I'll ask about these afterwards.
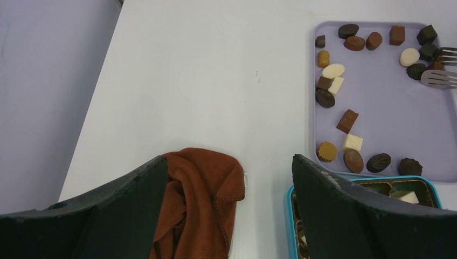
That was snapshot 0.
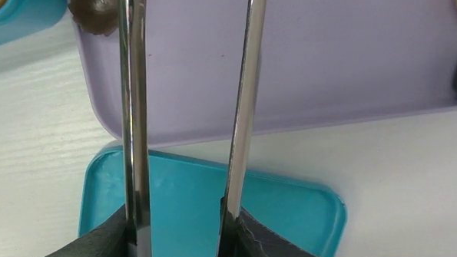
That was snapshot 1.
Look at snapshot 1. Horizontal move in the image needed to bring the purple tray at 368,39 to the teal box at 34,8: left.
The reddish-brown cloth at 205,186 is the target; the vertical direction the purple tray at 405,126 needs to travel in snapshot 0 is down.
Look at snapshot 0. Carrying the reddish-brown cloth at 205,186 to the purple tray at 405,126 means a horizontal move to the right in the frame.
